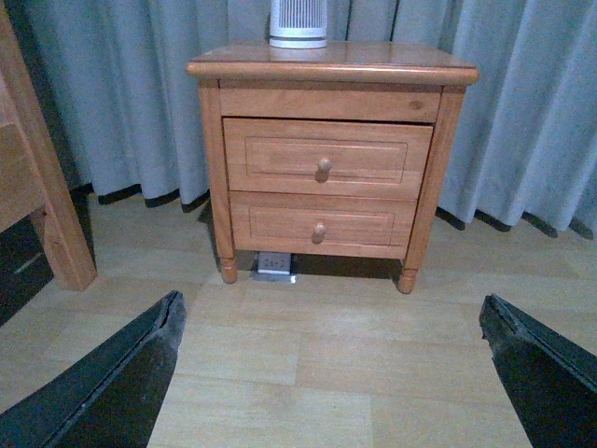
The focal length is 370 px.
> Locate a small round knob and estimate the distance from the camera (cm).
[324, 168], 67 cm
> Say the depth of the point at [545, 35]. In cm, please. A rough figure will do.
The camera depth at the point at [545, 35] is 79 cm.
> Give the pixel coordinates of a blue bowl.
I can't answer that: there isn't a blue bowl in the photo.
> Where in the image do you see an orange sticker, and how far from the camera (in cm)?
I can't answer that: there isn't an orange sticker in the photo.
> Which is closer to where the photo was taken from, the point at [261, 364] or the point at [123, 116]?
Comparing how far the point at [261, 364] and the point at [123, 116] are from the camera, the nearer is the point at [261, 364].
